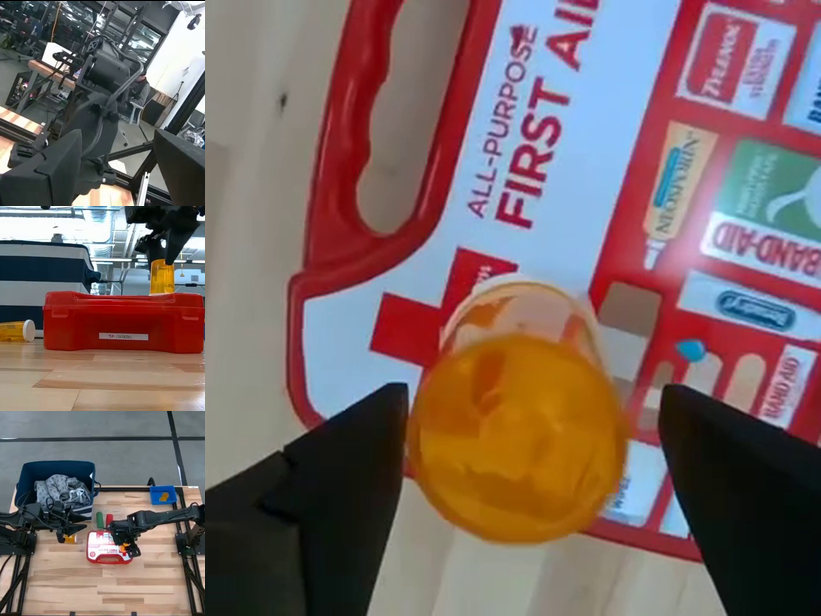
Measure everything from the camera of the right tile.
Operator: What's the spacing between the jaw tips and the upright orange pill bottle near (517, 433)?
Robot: Around 0.6 inches
